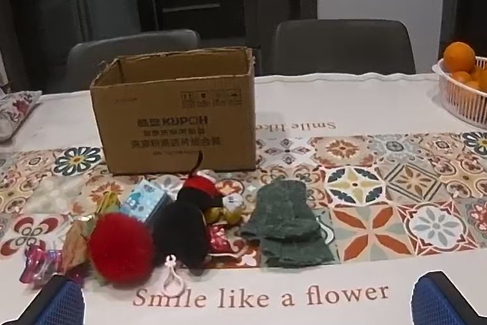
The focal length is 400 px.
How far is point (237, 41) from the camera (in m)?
3.52
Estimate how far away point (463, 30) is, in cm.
294.8
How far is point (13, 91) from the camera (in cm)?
182.7
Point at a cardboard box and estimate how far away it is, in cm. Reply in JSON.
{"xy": [174, 105], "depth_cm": 54.0}
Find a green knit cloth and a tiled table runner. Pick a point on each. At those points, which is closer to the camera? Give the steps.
Green knit cloth: at (285, 228), depth: about 43.7 cm
Tiled table runner: at (389, 195), depth: about 52.7 cm
Depths: 43.7 < 52.7
Closer to the camera: green knit cloth
